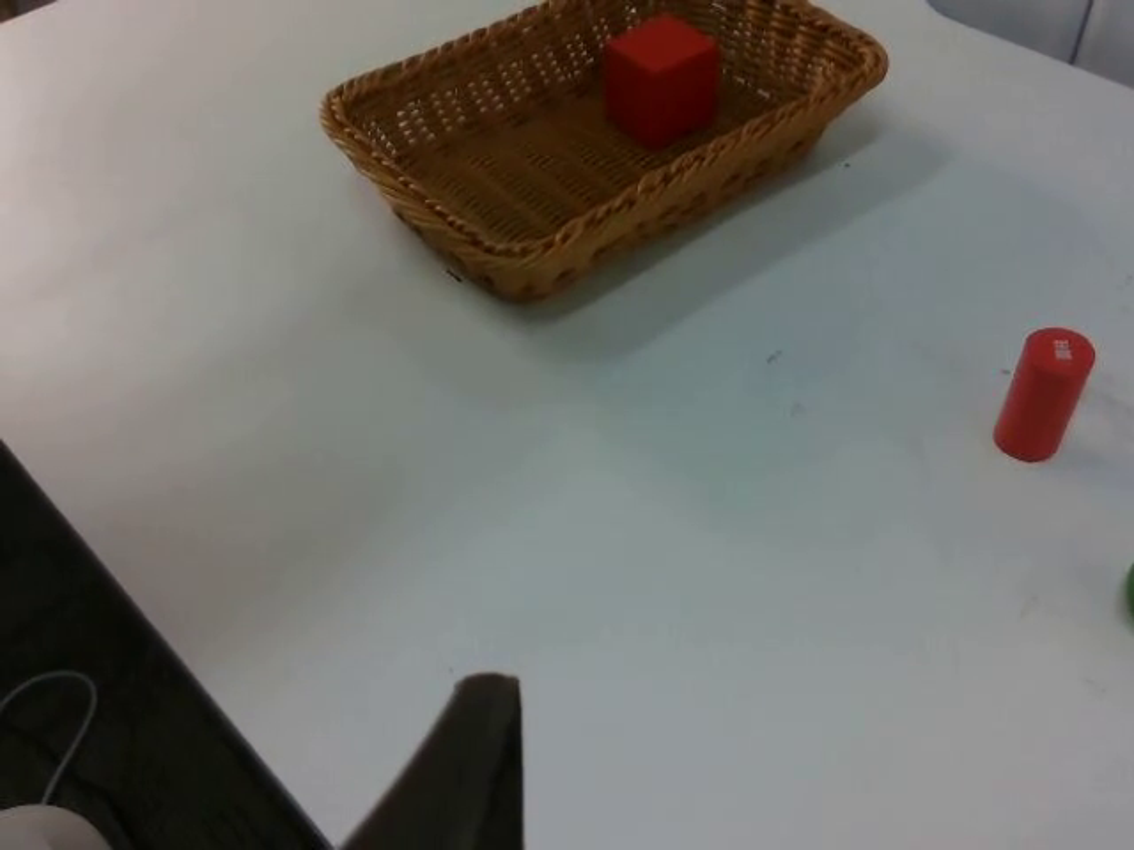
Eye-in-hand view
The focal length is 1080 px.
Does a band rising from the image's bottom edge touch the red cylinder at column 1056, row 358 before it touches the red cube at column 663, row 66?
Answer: yes
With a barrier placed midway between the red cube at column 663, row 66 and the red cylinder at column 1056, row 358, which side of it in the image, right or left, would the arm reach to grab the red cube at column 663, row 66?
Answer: left
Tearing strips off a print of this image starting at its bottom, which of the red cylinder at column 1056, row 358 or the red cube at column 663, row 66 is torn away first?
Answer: the red cylinder
